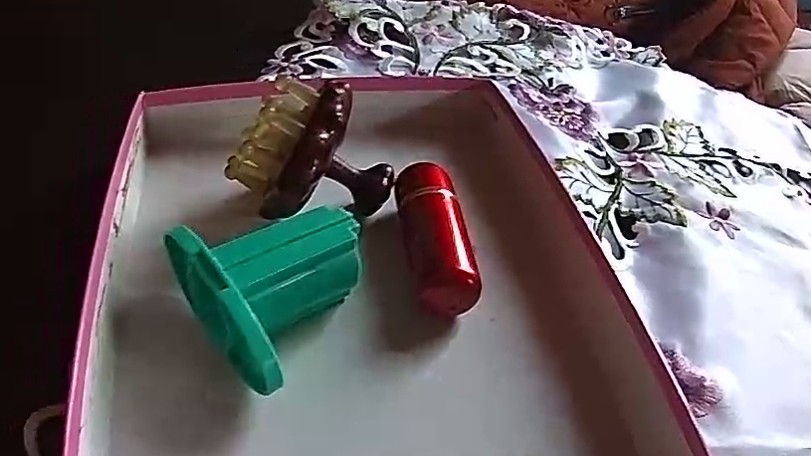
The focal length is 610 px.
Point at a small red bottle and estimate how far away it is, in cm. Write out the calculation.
Location: (437, 239)
Opposite edges: (405, 247), (467, 231)
Size in pixels = √((467 - 405)² + (247 - 231)²) = 64 px
True size ≈ 2.5 cm
Distance from the camera = focal length · true size / size in pixels = 610 · 2.5 / 64 = 23.8 cm
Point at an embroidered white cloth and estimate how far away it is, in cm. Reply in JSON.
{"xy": [735, 221], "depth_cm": 31.9}
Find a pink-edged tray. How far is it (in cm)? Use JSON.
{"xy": [553, 374], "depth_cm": 22.5}
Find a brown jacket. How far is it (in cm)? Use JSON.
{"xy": [708, 1], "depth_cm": 60.3}
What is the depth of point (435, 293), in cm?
22.4
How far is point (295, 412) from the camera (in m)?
0.200
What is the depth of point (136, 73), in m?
0.338
